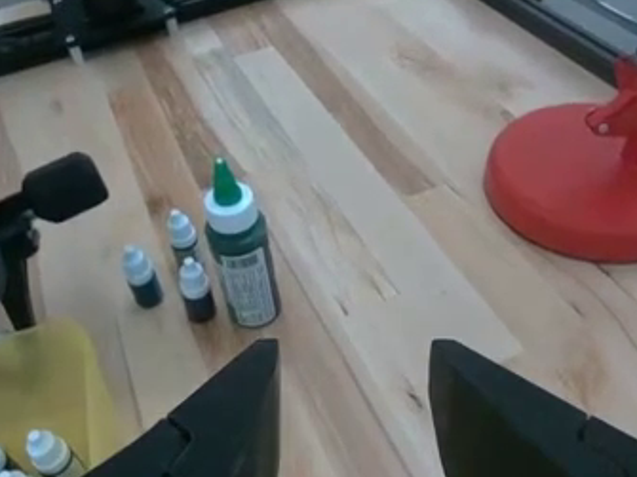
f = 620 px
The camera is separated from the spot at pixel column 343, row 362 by 0.368 meters.
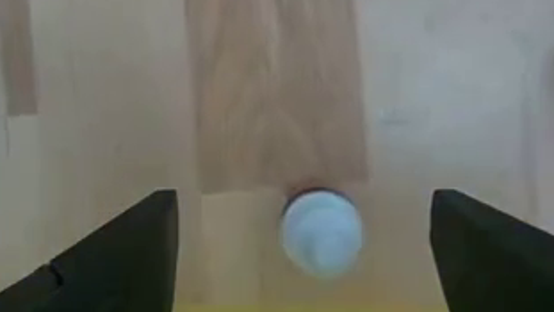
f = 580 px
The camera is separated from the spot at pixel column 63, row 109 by 0.158 meters.
